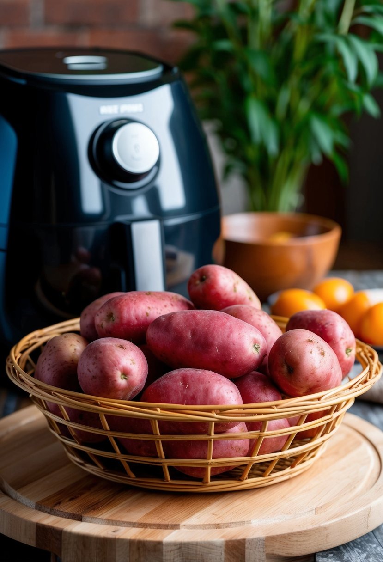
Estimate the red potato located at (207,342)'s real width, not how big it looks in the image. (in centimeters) roughly 5.0 cm
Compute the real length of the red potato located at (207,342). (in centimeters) roughly 10.4 cm
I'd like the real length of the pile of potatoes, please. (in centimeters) roughly 27.3 cm
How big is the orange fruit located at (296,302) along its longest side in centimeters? roughly 6.0 cm
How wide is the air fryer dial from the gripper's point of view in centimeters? roughly 7.3 cm
